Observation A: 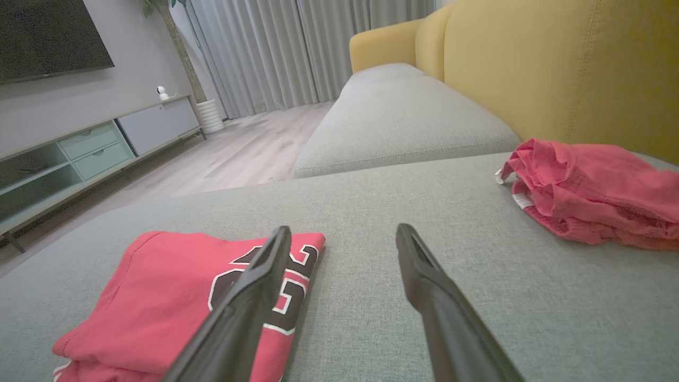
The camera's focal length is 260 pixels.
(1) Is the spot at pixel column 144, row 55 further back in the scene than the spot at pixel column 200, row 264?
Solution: Yes
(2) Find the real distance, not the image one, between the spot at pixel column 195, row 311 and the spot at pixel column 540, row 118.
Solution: Around 67.4 centimetres
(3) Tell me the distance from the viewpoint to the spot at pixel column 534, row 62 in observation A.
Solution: Around 52.3 centimetres
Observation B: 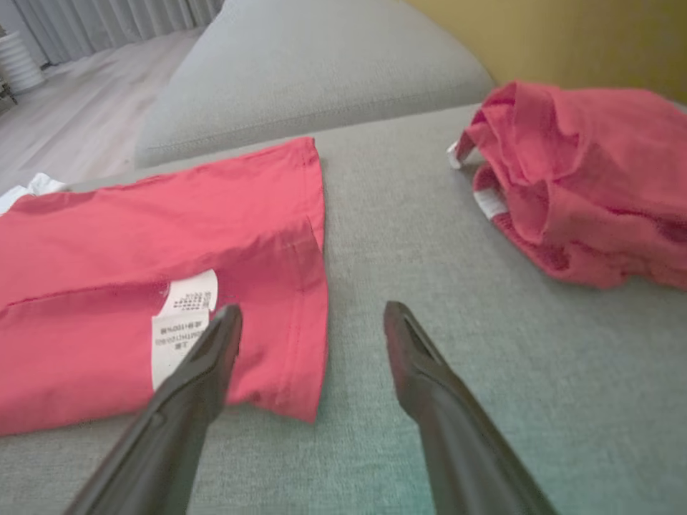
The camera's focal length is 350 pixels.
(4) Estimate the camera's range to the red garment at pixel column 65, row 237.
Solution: Around 24.7 centimetres
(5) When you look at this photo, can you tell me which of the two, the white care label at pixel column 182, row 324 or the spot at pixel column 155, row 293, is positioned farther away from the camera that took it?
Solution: The spot at pixel column 155, row 293
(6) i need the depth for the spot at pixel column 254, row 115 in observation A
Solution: Around 373.5 centimetres
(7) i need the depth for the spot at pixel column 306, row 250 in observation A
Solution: Around 24.3 centimetres
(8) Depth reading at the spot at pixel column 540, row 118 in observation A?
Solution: Around 52.4 centimetres
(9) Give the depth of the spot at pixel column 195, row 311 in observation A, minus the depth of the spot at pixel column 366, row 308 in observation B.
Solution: 2.8 centimetres
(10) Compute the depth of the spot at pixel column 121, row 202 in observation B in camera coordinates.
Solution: Around 27.3 centimetres
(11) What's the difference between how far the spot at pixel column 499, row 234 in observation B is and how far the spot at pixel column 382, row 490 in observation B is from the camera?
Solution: Around 8.4 centimetres
